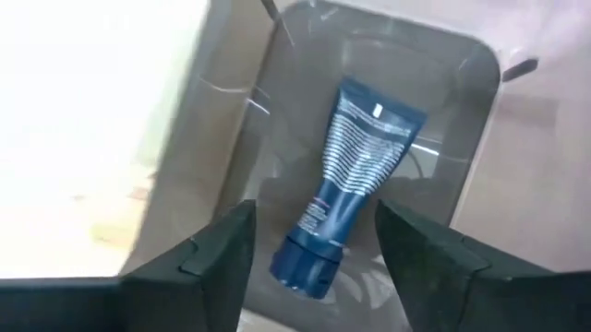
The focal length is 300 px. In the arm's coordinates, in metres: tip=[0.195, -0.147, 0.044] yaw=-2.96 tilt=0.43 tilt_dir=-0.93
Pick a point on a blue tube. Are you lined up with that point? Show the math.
Blue tube: pixel (350, 185)
Spot straight below the gripper: (331, 205)
Offset right in the picture ~ 0.009 m
Offset up in the picture ~ 0.010 m
Picture right, in the arm's axes = (cos(yaw), sin(yaw)) = (cos(-2.96), sin(-2.96)) = (-0.984, -0.181)
Picture up, in the arm's axes = (-sin(yaw), cos(yaw)) = (0.181, -0.984)
Move = offset right * picture right + offset up * picture up = 0.009 * (-0.984, -0.181) + 0.010 * (0.181, -0.984) = (-0.007, -0.011) m
New position = tip + move = (0.195, -0.147) + (-0.007, -0.011) = (0.188, -0.158) m
Length of the move = sqrt((-0.007)**2 + (-0.011)**2) = 0.013 m
Lined up (within 0.02 m)? 0.013 < 0.02, so yes
